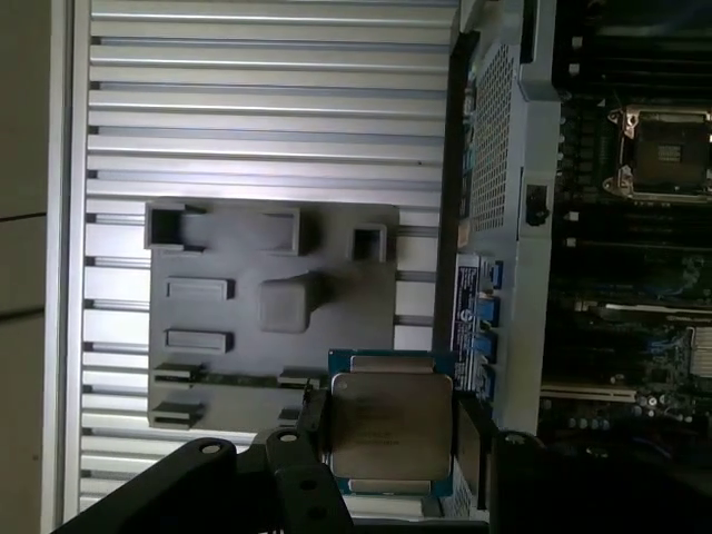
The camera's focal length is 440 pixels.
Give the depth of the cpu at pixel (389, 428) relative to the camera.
15.6 cm.

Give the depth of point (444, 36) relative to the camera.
37.7 cm.

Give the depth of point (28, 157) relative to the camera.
125.4 cm.

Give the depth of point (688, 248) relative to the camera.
35.7 cm.

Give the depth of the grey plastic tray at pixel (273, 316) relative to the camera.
24.9 cm.

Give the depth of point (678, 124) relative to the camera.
35.2 cm.

